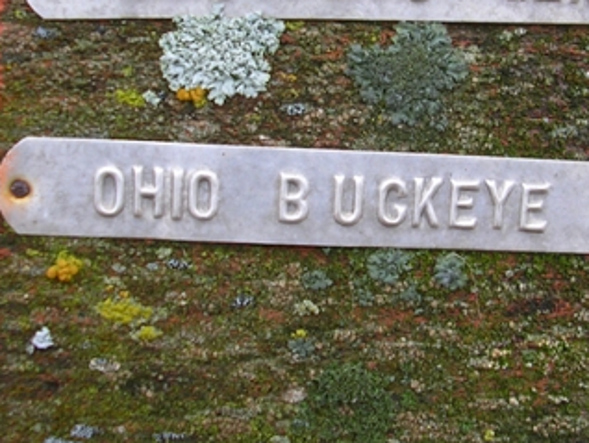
The image puts the weathered wood plank located at [525, 91] at a depth of 33.4 cm.
The grey lichen located at [221, 54] sits 32.7 cm from the camera.
The width across the grey lichen located at [221, 54] works out to 2.5 cm.
